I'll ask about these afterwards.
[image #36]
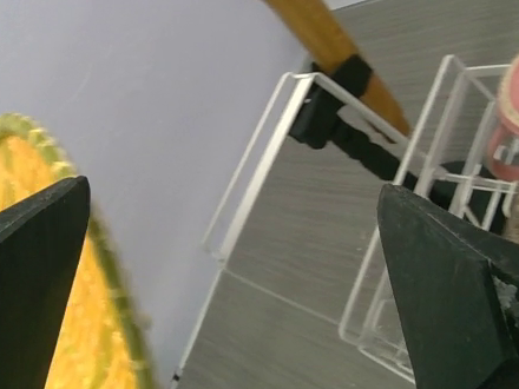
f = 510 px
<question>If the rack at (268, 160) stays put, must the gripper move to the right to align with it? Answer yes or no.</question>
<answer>yes</answer>
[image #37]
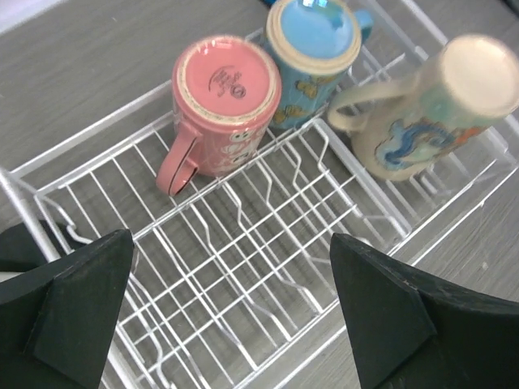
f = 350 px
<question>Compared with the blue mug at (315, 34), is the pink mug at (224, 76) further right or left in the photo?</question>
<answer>left</answer>
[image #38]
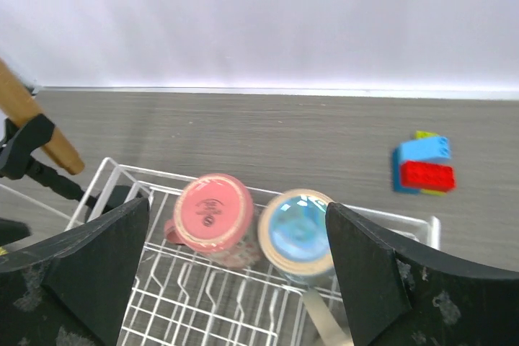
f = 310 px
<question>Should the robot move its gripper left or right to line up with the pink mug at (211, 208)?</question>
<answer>left</answer>
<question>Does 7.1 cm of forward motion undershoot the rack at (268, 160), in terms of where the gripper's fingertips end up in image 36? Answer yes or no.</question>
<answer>yes</answer>
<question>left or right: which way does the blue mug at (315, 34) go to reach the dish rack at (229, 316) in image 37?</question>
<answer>left</answer>
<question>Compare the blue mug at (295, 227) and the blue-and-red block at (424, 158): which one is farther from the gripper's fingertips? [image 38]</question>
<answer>the blue-and-red block</answer>
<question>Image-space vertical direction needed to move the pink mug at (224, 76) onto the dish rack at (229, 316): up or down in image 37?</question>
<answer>down</answer>
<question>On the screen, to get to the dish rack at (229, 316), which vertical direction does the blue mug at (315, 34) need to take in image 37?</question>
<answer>down</answer>
